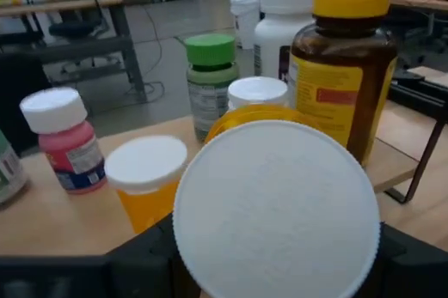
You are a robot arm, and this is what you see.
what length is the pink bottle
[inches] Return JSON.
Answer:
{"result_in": 3.3}
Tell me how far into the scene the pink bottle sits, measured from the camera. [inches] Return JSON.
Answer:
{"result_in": 7.3}
